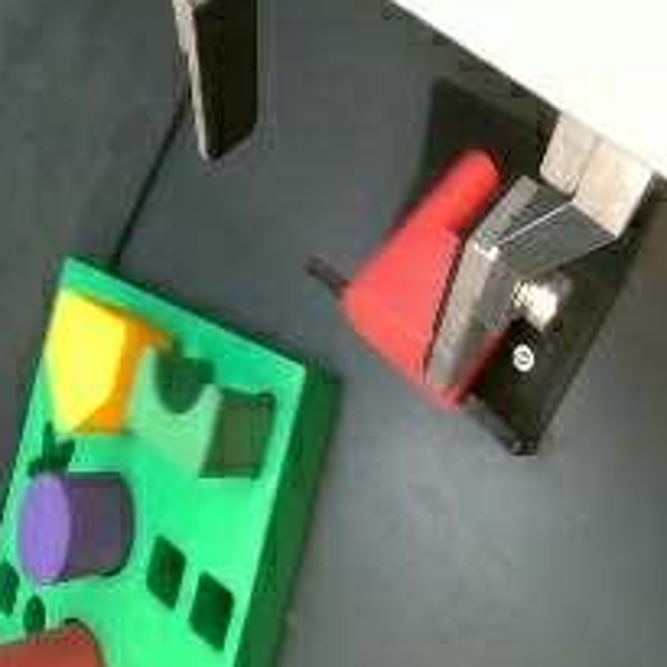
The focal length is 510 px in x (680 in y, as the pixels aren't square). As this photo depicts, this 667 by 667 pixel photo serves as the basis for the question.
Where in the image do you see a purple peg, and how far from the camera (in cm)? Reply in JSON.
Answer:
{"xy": [73, 525], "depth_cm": 28.3}

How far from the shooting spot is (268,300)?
36.0 centimetres

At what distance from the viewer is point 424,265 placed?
0.244 metres

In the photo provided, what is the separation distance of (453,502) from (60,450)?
288mm

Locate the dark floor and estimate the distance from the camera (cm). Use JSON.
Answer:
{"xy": [375, 538], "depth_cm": 30.7}

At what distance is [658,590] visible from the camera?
0.817ft

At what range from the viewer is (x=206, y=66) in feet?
0.525

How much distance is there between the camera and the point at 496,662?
273 mm

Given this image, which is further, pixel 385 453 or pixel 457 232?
pixel 385 453

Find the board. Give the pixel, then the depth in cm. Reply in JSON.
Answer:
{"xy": [265, 584], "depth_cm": 29.4}

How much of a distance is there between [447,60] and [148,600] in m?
0.317

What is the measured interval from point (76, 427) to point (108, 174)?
186mm

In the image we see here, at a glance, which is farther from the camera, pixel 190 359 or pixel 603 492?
pixel 190 359

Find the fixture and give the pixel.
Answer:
[554,291]

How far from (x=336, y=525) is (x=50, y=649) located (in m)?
0.186

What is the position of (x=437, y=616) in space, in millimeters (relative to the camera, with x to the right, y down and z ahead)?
(58, 119, 288)

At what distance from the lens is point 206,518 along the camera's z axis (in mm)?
300

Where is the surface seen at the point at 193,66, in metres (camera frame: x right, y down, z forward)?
(-0.045, -0.065, 0.162)

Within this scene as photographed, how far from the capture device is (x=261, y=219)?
371 mm

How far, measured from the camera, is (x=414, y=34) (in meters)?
0.338

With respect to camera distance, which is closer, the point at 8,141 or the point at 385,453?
the point at 385,453
